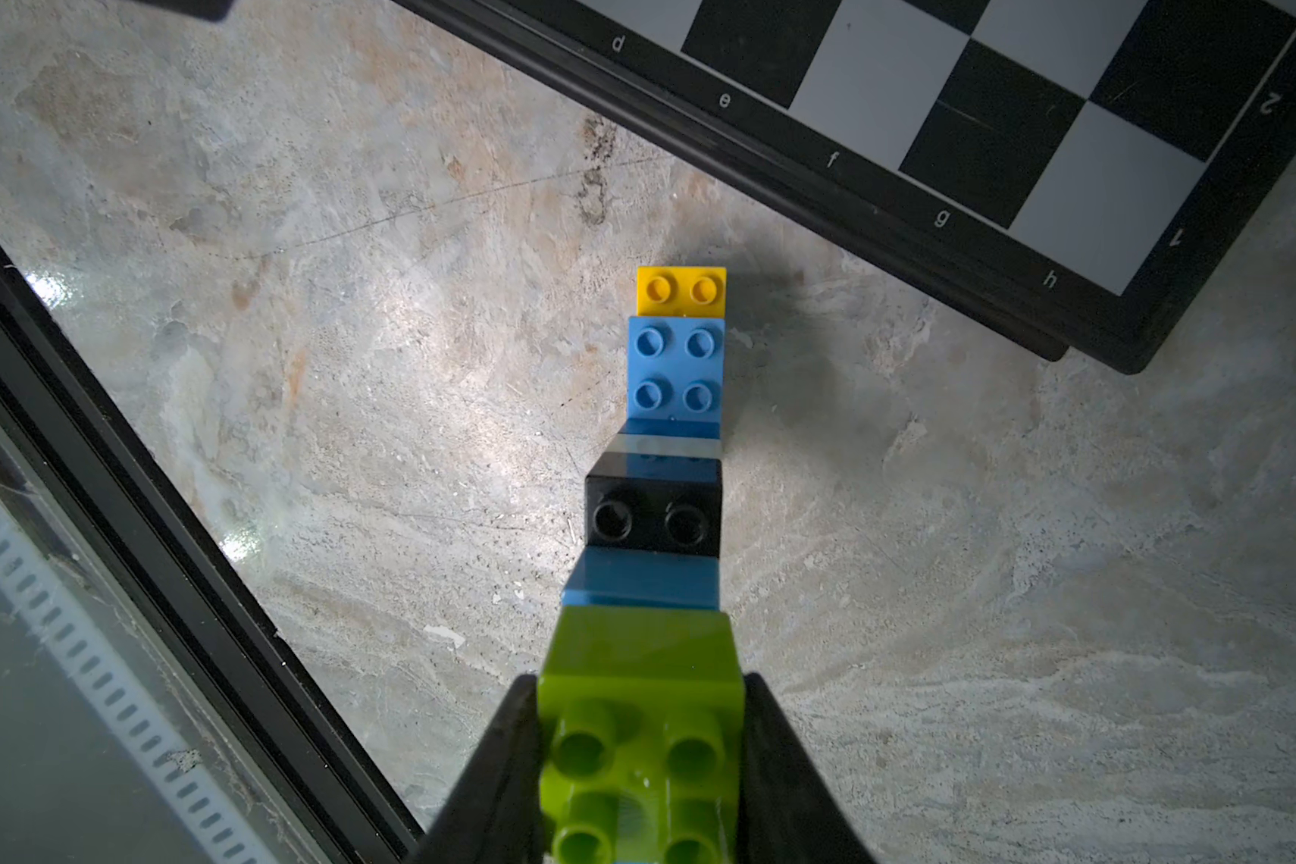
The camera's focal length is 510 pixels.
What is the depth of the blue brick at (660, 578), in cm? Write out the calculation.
Actual size: about 3.3 cm
Edge pixels: (570, 576), (718, 580)
Size in pixels = sqrt((718 - 570)^2 + (580 - 576)^2) = 148 px
Depth = focal length * actual size / size in pixels = 510 * 3.3 / 148 = 11.4 cm
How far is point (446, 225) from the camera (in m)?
0.224
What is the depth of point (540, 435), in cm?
24.1
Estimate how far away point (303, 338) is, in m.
0.244
